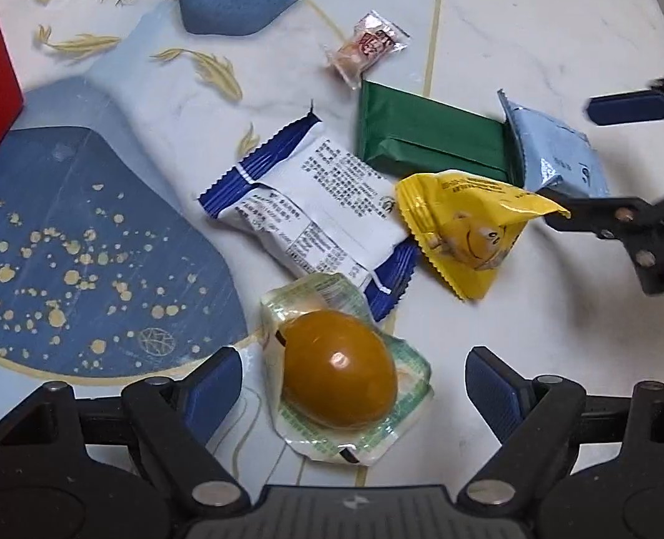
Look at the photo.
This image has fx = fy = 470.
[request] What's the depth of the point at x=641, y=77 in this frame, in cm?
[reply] The camera is 32.9 centimetres from the point at x=641, y=77.
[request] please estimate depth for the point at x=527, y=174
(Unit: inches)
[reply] Somewhere near 8.4 inches.
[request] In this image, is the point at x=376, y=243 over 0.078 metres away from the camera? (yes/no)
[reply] Yes
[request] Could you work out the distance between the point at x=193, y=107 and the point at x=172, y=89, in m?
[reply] About 0.015 metres, straight-line.
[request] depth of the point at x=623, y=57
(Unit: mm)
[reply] That's 331 millimetres.
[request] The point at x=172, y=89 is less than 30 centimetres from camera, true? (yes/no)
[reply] Yes
